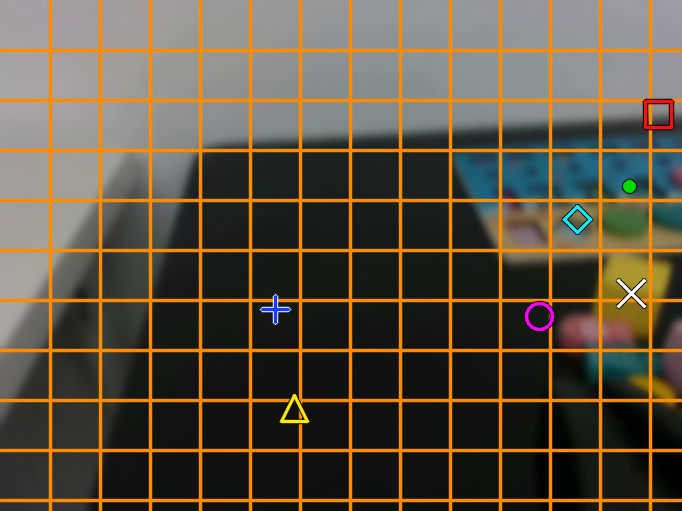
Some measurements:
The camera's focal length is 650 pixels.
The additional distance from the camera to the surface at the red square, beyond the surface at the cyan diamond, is 17.5 centimetres.
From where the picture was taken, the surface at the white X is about 39.3 centimetres away.
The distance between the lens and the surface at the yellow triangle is 36.5 centimetres.
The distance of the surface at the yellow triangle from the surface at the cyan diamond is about 29.3 centimetres.
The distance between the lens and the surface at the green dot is 56.9 centimetres.
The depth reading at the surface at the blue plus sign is 44.3 centimetres.
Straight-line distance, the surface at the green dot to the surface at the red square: 18.2 centimetres.
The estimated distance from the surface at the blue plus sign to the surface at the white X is 22.6 centimetres.
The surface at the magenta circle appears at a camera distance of 42.7 centimetres.
